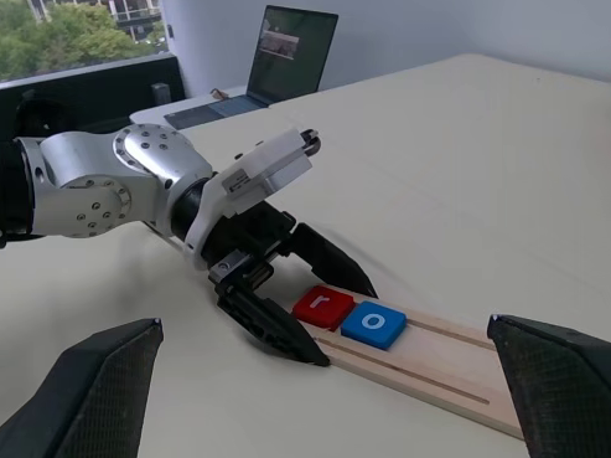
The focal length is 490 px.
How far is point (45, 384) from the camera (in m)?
0.070
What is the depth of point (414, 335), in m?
0.291
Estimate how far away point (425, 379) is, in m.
0.264
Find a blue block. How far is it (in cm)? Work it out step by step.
Pixel: (376, 325)
Opposite edges: (348, 316), (400, 334)
Span in the image = sqrt((400 - 348)^2 + (334 - 316)^2) = 55 px
Actual span: about 3.3 cm
Depth = focal length * actual span / span in the image = 490 * 3.3 / 55 = 29.4 cm
